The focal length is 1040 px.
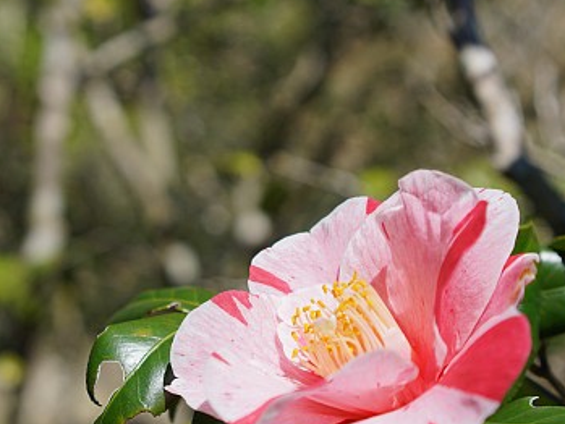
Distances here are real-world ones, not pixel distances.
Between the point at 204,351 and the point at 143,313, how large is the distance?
0.15m

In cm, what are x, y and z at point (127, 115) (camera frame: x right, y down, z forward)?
(-64, -40, 425)

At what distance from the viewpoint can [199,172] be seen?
4.86 meters

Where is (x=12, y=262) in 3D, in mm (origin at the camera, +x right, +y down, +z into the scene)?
(-613, 117, 2322)

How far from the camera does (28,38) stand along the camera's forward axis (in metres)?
3.75

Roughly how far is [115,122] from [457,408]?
287 centimetres

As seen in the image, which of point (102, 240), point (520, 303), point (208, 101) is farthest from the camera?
point (208, 101)

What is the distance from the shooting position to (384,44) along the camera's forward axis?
188 inches

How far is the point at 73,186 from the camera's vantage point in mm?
6033

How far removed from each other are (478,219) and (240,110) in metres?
5.04

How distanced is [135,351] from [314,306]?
0.39 ft

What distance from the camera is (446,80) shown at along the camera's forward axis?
4.56m

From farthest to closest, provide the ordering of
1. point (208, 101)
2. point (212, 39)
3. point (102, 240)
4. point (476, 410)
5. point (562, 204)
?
point (208, 101), point (212, 39), point (102, 240), point (562, 204), point (476, 410)

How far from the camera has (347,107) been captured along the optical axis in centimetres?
448

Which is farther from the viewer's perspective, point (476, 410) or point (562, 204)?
point (562, 204)

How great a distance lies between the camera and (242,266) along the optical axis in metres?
3.07

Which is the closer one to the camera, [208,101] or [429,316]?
[429,316]

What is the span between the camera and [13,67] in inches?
162

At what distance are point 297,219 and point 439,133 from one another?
1089 mm

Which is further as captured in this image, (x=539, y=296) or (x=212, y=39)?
(x=212, y=39)

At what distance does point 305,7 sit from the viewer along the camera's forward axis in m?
4.68

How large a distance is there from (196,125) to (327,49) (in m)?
2.02

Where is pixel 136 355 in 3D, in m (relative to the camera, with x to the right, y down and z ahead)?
(-0.09, 0.09, 0.67)
